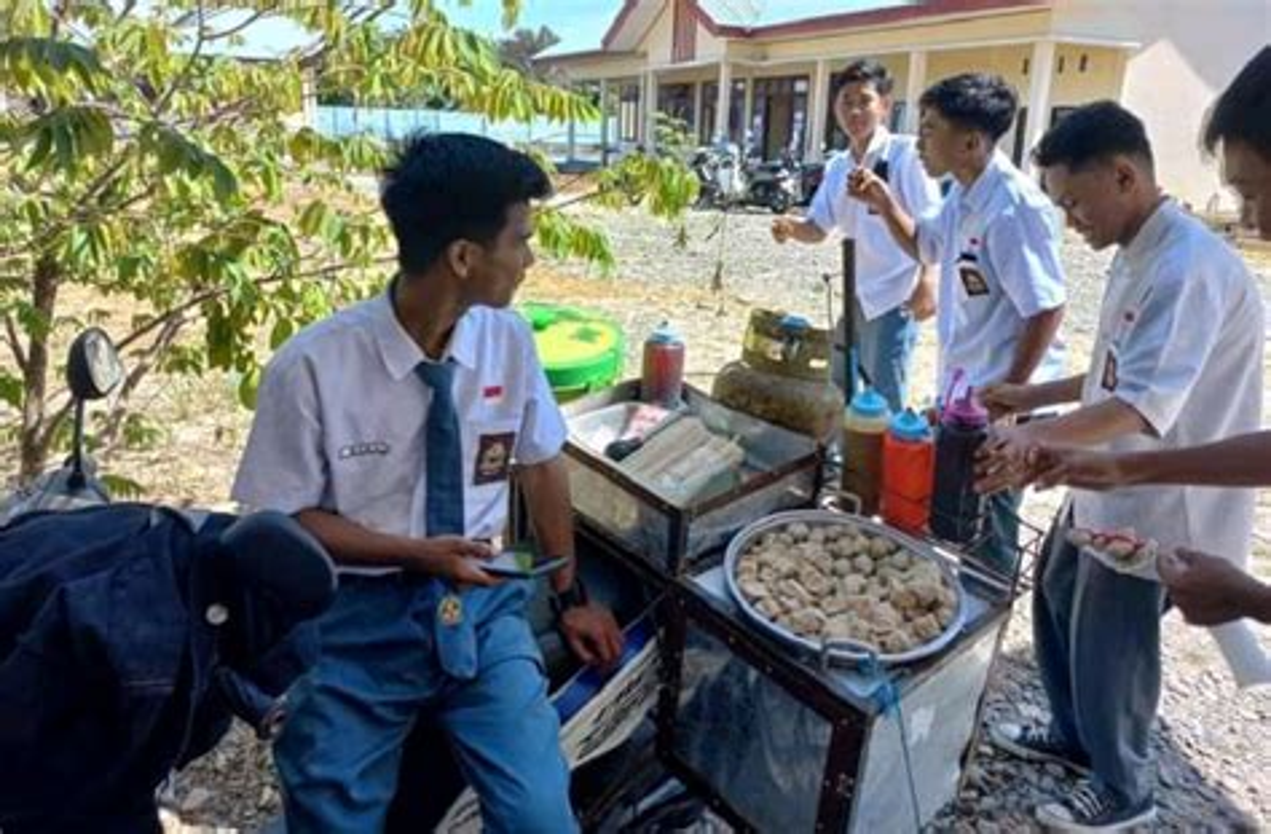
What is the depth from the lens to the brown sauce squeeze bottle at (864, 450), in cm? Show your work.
Edge pixels: (876, 390), (858, 507)
Actual span across the view ≈ 26.6 cm
Apparent span = √((876 - 858)² + (507 - 390)²) = 118 px
Focal length ≈ 960 px
Depth = focal length × actual span / apparent span = 960 × 26.6 / 118 = 216.4 cm
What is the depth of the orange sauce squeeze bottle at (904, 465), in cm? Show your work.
Edge pixels: (912, 409), (905, 532)
Actual span across the view ≈ 26.7 cm
Apparent span = √((912 - 905)² + (532 - 409)²) = 123 px
Depth = focal length × actual span / apparent span = 960 × 26.7 / 123 = 208.4 cm
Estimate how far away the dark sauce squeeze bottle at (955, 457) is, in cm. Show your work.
Edge pixels: (960, 368), (955, 544)
Actual span across the view ≈ 36.4 cm
Apparent span = √((960 - 955)² + (544 - 368)²) = 176 px
Depth = focal length × actual span / apparent span = 960 × 36.4 / 176 = 198.5 cm
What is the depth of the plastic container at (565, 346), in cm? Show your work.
Edge pixels: (530, 303), (570, 400)
Actual span across the view ≈ 31.2 cm
Apparent span = √((570 - 530)² + (400 - 303)²) = 105 px
Depth = focal length × actual span / apparent span = 960 × 31.2 / 105 = 285.3 cm
